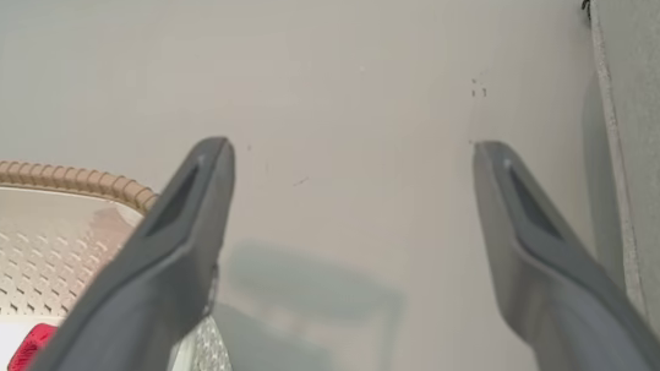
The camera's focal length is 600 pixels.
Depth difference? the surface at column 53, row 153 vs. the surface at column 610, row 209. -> 4.6 inches
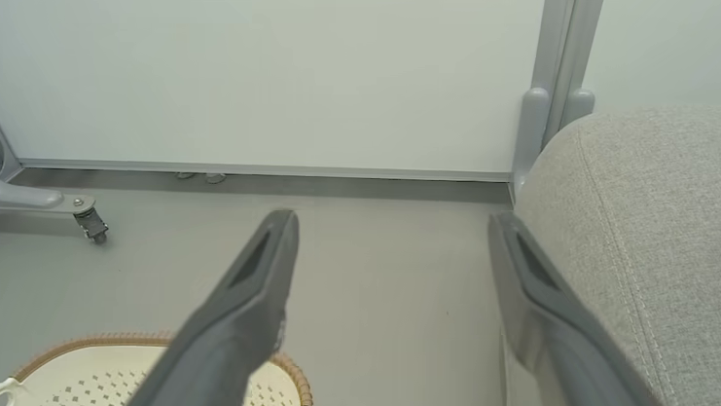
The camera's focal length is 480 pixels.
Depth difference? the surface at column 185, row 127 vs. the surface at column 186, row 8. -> 5.1 inches
